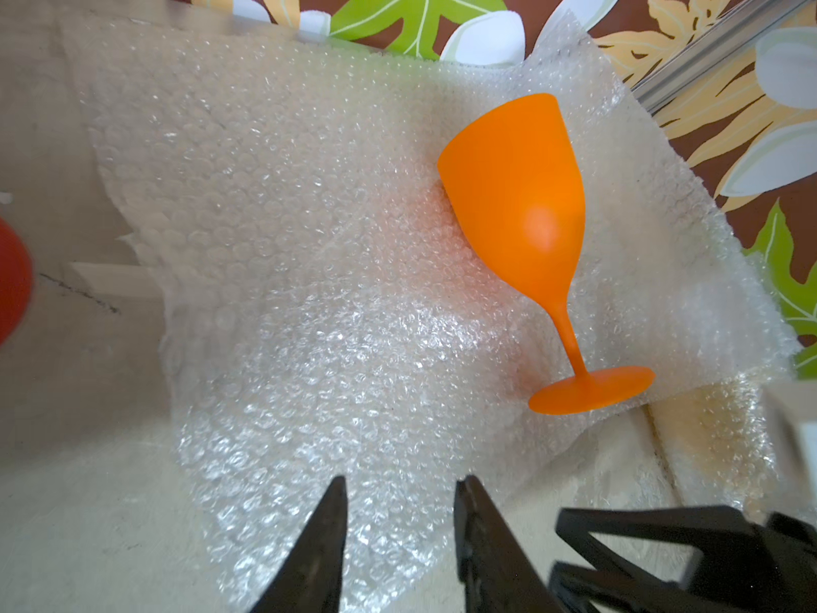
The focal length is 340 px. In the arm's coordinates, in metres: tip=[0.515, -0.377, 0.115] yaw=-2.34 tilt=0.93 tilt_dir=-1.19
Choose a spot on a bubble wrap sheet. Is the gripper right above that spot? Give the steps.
Bubble wrap sheet: at (354, 354)
Going straight down, the gripper lands at: (316, 472)
Gap right in the image ≈ 0.016 m
Gap up in the image ≈ 0.057 m
Image right, in the arm's axes = (cos(yaw), sin(yaw)) = (cos(-2.34), sin(-2.34)) = (-0.696, -0.718)
Image up, in the arm's axes = (-sin(yaw), cos(yaw)) = (0.718, -0.696)
Move = gap right * image right + gap up * image up = 0.016 * (-0.696, -0.718) + 0.057 * (0.718, -0.696) = (0.030, -0.051) m
Goal = tip + move = (0.515, -0.377) + (0.030, -0.051) = (0.545, -0.428) m
Length of the move = sqrt(0.030^2 + (-0.051)^2) = 0.059 m
Lined up (within 0.02 m)? 0.059 >= 0.02, so no
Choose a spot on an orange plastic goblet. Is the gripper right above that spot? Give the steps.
Orange plastic goblet: at (507, 164)
Going straight down, the gripper lands at: (316, 472)
Gap right in the image ≈ 0.082 m
Gap up in the image ≈ 0.157 m
Image right, in the arm's axes = (cos(yaw), sin(yaw)) = (cos(-2.34), sin(-2.34)) = (-0.696, -0.718)
Image up, in the arm's axes = (-sin(yaw), cos(yaw)) = (0.718, -0.696)
Move = gap right * image right + gap up * image up = 0.082 * (-0.696, -0.718) + 0.157 * (0.718, -0.696) = (0.056, -0.168) m
Goal = tip + move = (0.515, -0.377) + (0.056, -0.168) = (0.571, -0.545) m
Length of the move = sqrt(0.056^2 + (-0.168)^2) = 0.177 m
Lined up (within 0.02 m)? 0.177 >= 0.02, so no
